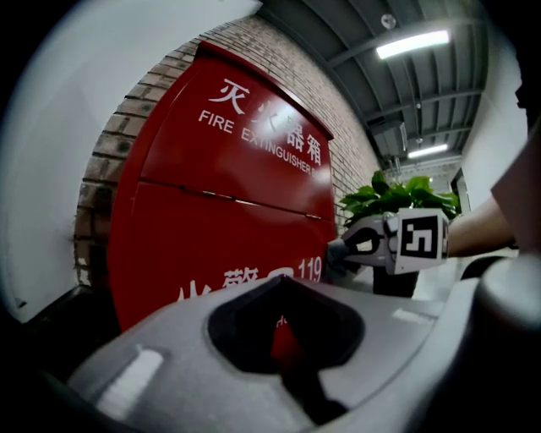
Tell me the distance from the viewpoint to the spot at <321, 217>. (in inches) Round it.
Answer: 9 inches, roughly.
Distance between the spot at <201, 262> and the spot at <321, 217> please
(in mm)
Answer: Roughly 206 millimetres in a straight line.
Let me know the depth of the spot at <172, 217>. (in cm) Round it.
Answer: That's 9 centimetres.
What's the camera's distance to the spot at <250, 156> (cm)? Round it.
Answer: 14 centimetres from the camera.
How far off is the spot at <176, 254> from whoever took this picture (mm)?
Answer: Approximately 89 millimetres.
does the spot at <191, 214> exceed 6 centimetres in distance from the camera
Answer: yes
